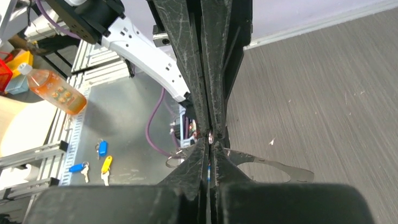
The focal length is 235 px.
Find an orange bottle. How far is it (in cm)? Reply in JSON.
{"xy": [53, 90], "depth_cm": 67.4}
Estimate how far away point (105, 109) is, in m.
0.752
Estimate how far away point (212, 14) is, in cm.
12.6
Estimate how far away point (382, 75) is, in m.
0.554
